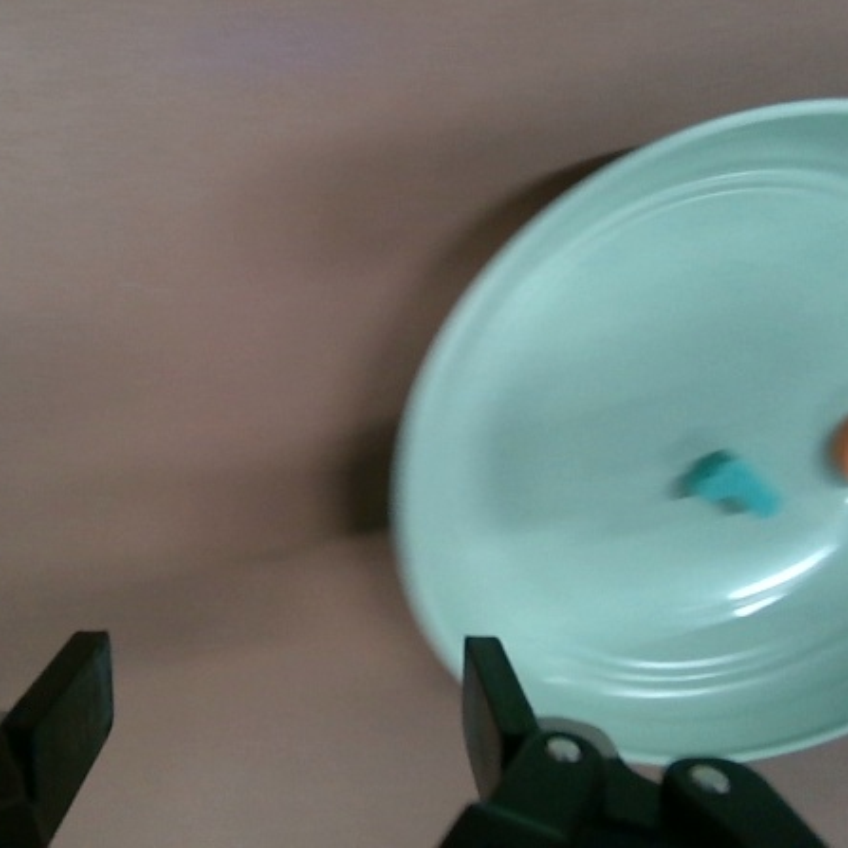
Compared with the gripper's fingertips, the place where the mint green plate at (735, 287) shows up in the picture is higher.
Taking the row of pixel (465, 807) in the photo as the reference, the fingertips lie above it.
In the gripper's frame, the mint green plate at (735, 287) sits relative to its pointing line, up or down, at 85 millimeters up.
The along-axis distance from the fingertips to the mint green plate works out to 50 millimeters.
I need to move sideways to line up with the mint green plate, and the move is 122 millimeters right.
